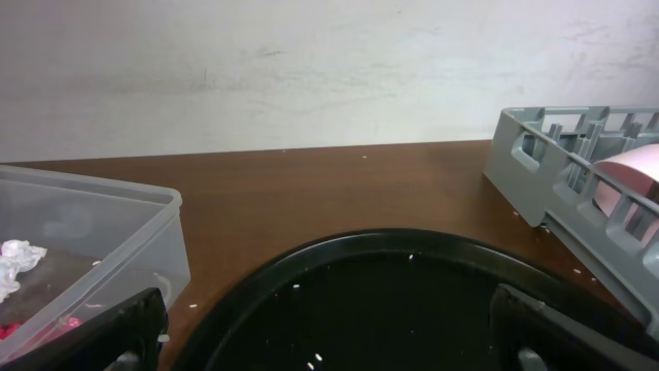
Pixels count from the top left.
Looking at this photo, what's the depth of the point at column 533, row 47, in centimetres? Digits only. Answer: 58.0
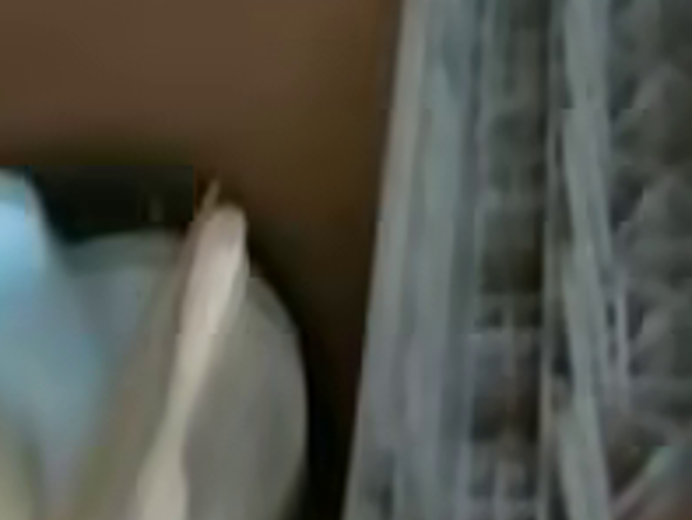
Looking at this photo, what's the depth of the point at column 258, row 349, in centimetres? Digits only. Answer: 46.2
